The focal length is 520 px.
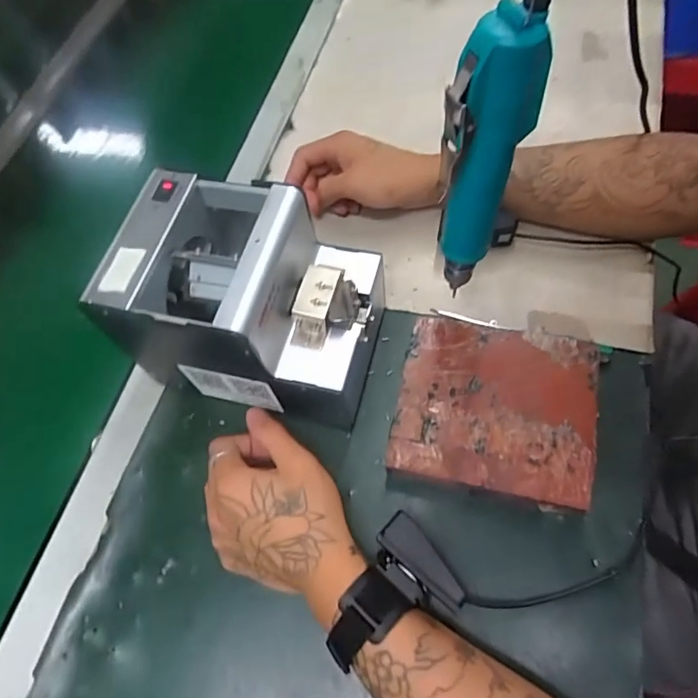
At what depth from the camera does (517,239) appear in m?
0.487

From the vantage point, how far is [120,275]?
0.346 metres

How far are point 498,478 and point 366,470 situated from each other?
0.341 ft

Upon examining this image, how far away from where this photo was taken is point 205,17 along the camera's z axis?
50.82 inches

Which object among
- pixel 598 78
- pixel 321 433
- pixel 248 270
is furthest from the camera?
pixel 598 78

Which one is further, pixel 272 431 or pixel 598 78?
pixel 598 78

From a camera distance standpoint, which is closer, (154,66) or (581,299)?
(581,299)

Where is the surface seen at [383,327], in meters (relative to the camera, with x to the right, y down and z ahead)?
(0.032, -0.019, 0.472)

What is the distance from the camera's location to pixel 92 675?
0.369 m

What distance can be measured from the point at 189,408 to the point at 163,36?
1131 mm

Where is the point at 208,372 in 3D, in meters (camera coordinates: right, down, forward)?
(-0.107, 0.018, 0.400)

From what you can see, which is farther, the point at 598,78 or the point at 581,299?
the point at 598,78

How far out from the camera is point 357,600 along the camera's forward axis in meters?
0.322

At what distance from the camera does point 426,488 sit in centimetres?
40.3

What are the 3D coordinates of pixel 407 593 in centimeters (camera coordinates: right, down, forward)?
(3.8, 15.9, 34.1)

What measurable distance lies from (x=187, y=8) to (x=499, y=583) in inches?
53.18

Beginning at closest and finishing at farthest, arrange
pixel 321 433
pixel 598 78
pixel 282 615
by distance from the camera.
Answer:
pixel 282 615 < pixel 321 433 < pixel 598 78

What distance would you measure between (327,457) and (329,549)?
0.092 m

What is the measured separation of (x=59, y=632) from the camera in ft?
1.242

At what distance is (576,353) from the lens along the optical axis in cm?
40.1

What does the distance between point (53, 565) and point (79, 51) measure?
2.252ft

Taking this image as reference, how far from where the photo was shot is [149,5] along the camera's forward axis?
3.625ft

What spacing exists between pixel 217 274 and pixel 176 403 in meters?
0.140
